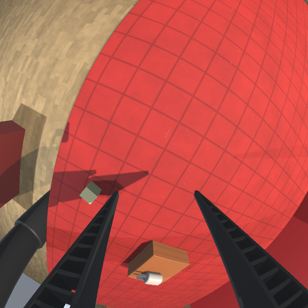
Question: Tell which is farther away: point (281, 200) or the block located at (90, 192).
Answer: Looks like point (281, 200).

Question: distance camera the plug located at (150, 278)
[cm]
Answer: Somewhere near 19.2 cm.

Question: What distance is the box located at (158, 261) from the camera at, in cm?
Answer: 20.0 cm.

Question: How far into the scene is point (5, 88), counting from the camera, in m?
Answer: Its depth is about 0.803 m.

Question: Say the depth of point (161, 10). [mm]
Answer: It's 136 mm away.

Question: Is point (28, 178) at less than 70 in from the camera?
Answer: Yes.

